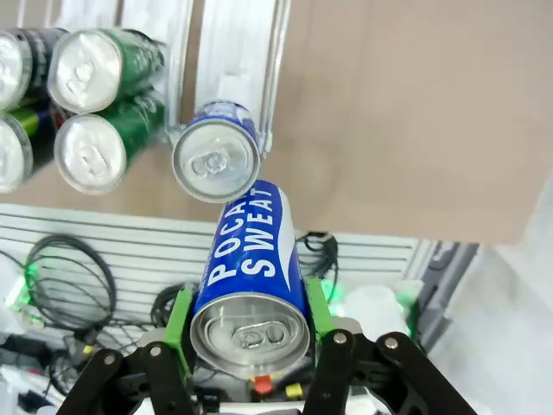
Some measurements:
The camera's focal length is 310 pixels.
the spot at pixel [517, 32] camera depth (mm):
271
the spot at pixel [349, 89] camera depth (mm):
300
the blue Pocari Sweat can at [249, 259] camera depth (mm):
129
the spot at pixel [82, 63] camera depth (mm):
137
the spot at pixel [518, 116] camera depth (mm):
330
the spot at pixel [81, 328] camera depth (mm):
544
